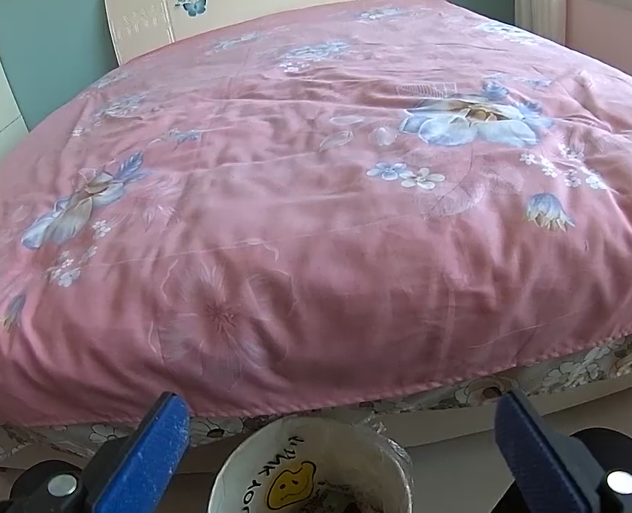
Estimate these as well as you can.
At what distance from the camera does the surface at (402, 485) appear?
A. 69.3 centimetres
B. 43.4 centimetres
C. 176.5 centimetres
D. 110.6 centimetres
B. 43.4 centimetres
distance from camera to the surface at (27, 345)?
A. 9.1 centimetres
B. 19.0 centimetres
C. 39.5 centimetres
C. 39.5 centimetres
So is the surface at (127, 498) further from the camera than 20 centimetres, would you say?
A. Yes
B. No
B. No
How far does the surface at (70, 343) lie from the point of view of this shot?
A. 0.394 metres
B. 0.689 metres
A. 0.394 metres
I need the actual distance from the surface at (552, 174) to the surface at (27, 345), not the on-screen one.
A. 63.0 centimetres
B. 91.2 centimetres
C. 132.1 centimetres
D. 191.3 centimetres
A. 63.0 centimetres
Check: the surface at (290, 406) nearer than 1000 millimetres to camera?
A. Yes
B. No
A. Yes
